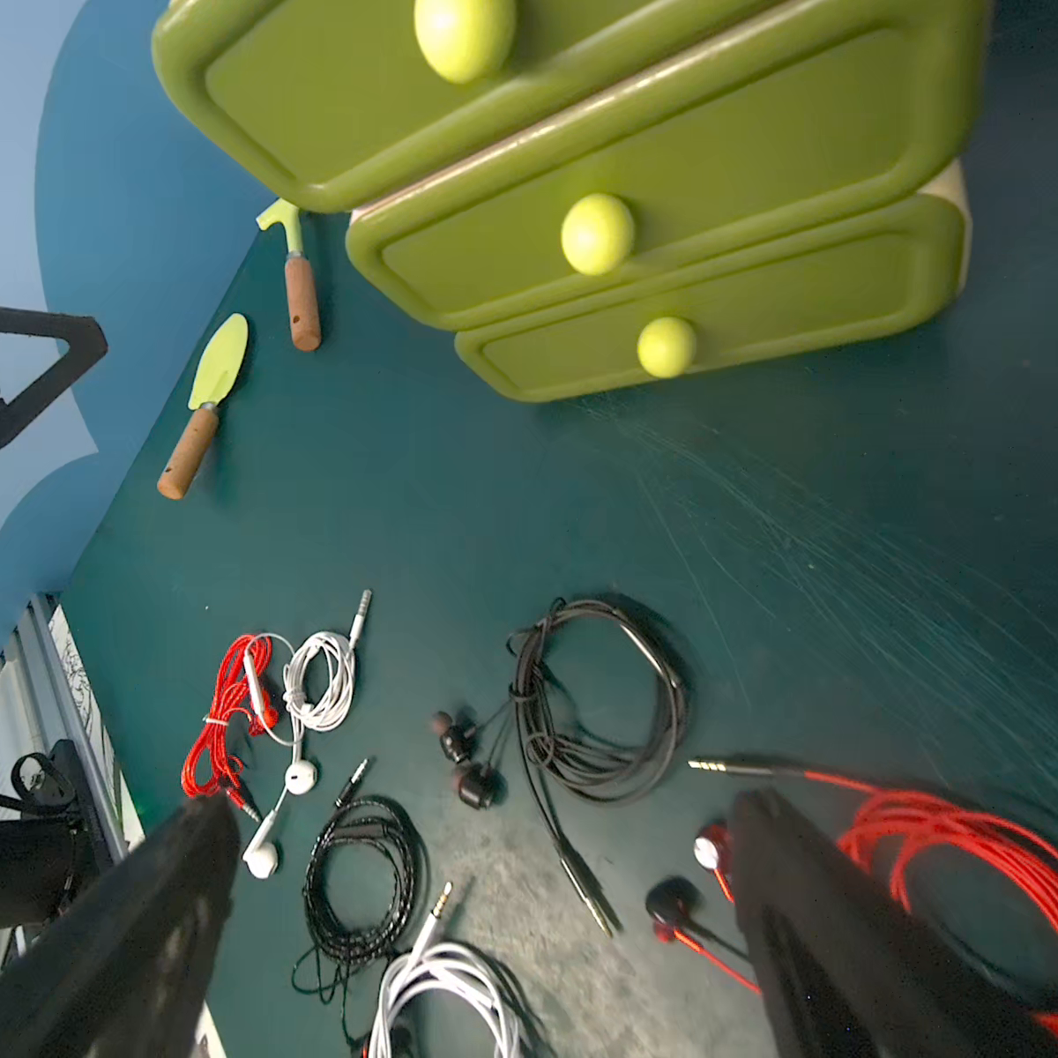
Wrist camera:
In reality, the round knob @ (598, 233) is 24 mm wide.
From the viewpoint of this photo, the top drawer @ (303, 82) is 172 mm away.
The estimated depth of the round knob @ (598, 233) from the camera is 194 mm.
